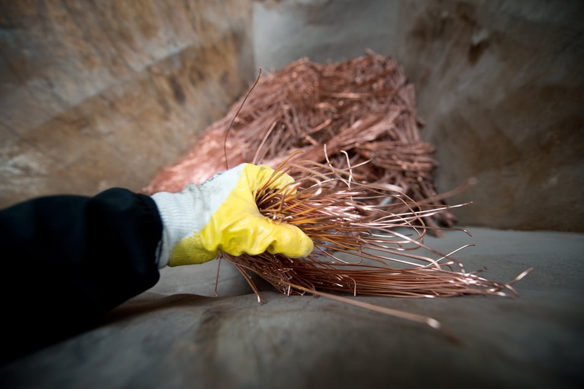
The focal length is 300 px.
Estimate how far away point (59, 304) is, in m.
0.265
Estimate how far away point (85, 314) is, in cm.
27.7
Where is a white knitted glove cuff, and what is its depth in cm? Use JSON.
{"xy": [179, 218], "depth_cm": 34.9}
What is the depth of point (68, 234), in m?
0.273
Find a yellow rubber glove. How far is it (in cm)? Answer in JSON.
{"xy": [225, 219], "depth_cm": 35.1}
